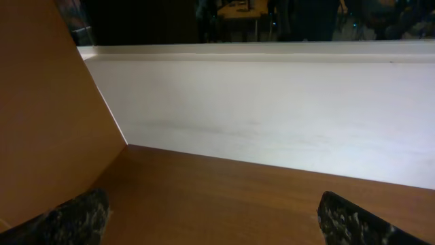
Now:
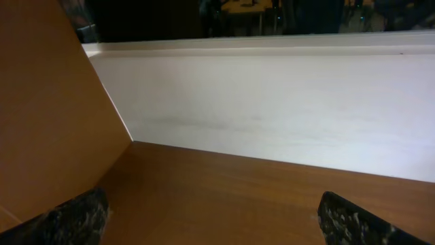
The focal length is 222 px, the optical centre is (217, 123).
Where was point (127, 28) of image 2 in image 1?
[123, 32]
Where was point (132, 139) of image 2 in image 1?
[126, 143]
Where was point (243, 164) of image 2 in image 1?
[238, 168]
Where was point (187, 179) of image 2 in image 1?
[182, 183]
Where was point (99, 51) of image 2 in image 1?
[95, 54]
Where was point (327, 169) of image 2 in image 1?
[321, 174]
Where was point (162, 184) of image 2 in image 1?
[157, 188]
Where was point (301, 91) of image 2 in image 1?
[296, 97]
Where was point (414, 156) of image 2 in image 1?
[405, 161]
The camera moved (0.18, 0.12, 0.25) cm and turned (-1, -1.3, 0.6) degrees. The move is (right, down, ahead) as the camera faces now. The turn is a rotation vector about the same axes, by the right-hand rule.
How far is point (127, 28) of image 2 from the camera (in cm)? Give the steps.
Match in image 1: (123, 32)
Lens distortion: small
Corrected for the turn = (123, 32) rotated by (1, 1.3, -0.6) degrees = (127, 29)
Parallax in y = 29 - 28 = 1 px, too small to triangulate
Estimated depth ≈ 77.4 cm
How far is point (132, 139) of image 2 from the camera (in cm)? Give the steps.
Match in image 1: (126, 143)
Lens distortion: small
Corrected for the turn = (126, 143) rotated by (1, 1.3, -0.6) degrees = (132, 140)
Parallax in y = 140 - 139 = 1 px, too small to triangulate
Estimated depth ≈ 91.9 cm
